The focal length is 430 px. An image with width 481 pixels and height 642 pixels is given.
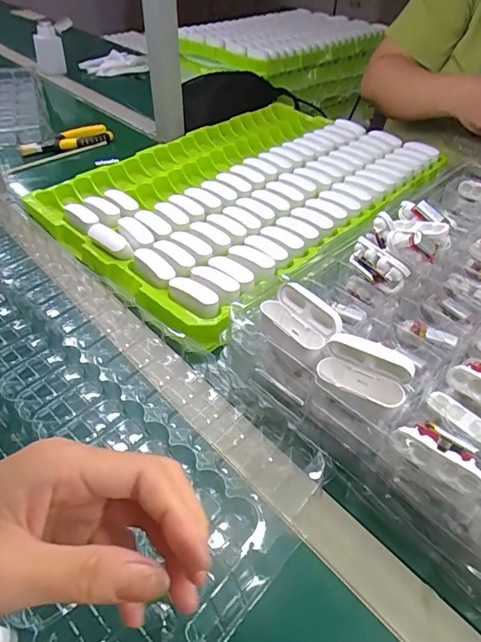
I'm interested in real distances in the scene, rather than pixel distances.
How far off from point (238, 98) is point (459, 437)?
2.815 feet

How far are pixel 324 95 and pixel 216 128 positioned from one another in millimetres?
518

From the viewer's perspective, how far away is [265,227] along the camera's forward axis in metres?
0.557

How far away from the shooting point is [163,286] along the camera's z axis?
479 mm

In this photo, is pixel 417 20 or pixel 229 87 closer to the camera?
pixel 417 20

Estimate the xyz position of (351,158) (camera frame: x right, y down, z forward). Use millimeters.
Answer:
(182, -265, 698)

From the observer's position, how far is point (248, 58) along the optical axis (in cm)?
100.5

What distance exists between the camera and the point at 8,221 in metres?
0.606

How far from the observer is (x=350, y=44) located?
1.120 metres

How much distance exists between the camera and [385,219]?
1.428 feet

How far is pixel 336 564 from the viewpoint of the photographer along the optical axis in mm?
305

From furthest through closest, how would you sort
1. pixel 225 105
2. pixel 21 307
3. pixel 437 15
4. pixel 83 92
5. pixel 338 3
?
pixel 338 3, pixel 83 92, pixel 225 105, pixel 437 15, pixel 21 307

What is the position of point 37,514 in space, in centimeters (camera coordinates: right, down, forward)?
(-8.1, 7.8, 17.2)

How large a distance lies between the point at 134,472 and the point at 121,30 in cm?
213.5

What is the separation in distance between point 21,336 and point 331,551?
35.9 cm

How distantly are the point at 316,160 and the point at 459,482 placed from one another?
1.780 feet

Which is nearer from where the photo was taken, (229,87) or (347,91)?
(229,87)

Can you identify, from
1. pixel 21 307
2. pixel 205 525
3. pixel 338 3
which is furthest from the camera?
pixel 338 3

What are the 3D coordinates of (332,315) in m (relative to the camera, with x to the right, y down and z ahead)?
(0.072, -0.004, 0.336)

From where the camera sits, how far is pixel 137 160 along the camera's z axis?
710 mm

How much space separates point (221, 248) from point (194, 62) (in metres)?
0.718

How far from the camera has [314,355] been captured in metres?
0.336
